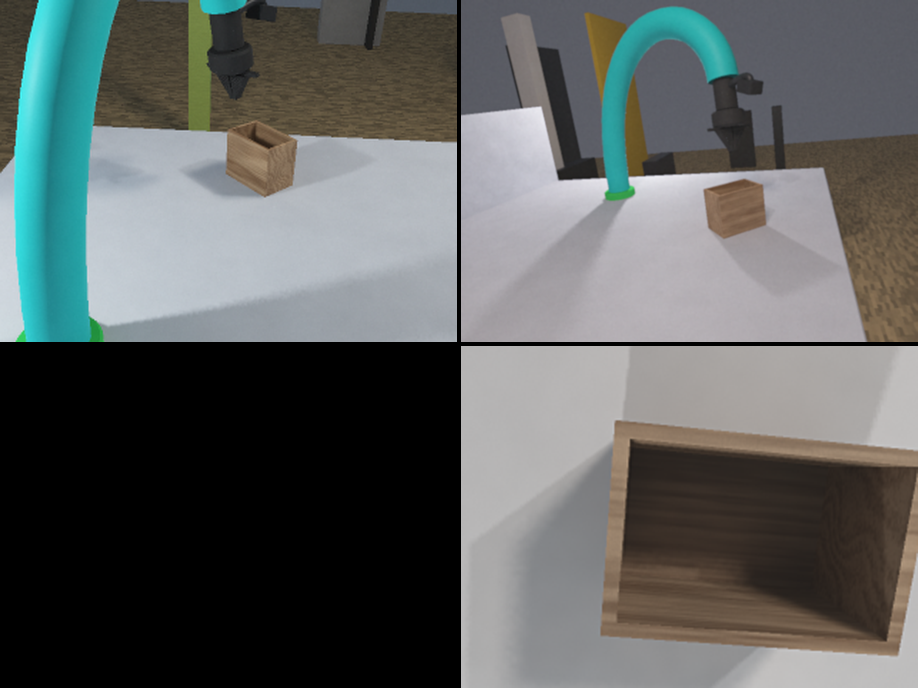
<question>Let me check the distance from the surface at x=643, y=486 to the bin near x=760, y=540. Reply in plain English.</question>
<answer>The distance of the surface at x=643, y=486 from the bin near x=760, y=540 is about 2.3 inches.</answer>
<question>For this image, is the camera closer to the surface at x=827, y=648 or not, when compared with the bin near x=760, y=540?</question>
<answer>Yes.</answer>
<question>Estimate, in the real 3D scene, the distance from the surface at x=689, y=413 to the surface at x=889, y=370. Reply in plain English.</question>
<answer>A string stretched from the surface at x=689, y=413 to the surface at x=889, y=370 would measure 3.5 inches.</answer>
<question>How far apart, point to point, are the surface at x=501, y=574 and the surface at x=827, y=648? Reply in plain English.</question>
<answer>The surface at x=501, y=574 and the surface at x=827, y=648 sit about 5.8 inches from each other.</answer>
